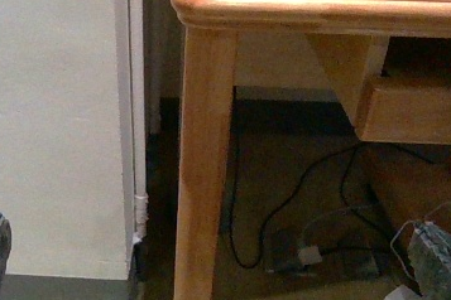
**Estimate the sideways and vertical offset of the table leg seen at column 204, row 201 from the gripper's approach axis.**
0.027 m to the right, then 0.212 m down.

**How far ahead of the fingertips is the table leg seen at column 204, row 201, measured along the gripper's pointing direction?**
0.283 m.

